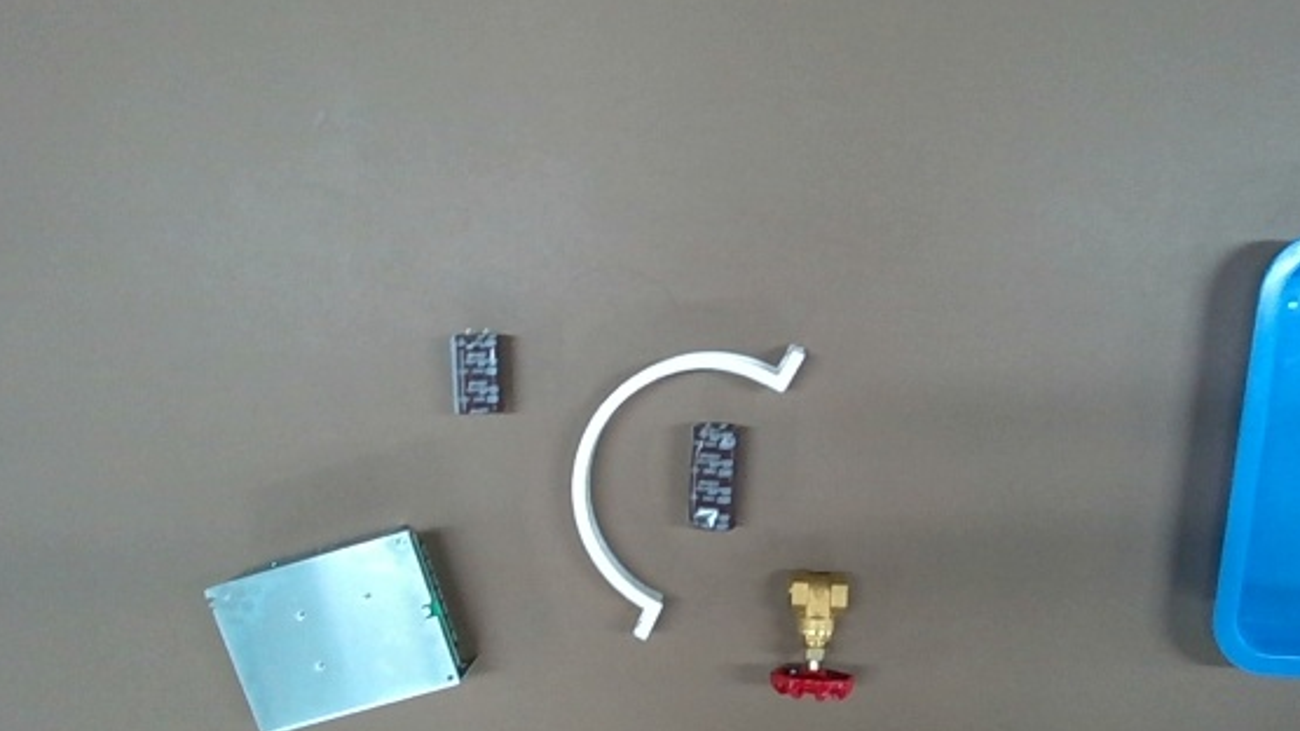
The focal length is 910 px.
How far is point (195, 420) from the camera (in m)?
0.558
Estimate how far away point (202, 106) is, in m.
0.529
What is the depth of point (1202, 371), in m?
0.549
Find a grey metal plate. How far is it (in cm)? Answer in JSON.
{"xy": [336, 633], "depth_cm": 53.9}
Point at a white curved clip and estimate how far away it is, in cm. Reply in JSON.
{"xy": [769, 376], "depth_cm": 52.7}
